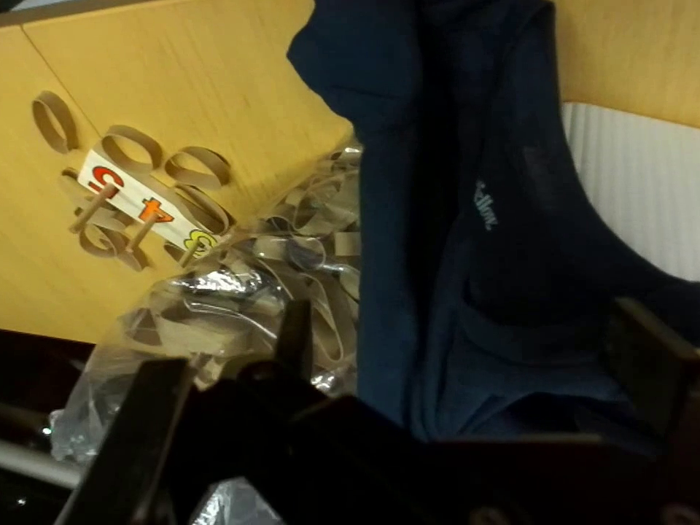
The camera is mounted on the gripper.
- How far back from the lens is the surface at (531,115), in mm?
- Estimated at 210 mm.
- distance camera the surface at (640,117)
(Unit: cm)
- 26.1 cm or so.
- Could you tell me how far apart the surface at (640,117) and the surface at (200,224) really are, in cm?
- Close to 32.6 cm.
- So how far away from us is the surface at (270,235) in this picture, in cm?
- It's roughly 29.9 cm from the lens.
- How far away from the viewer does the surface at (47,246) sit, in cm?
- About 60.1 cm.
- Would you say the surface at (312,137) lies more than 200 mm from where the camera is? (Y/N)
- Y
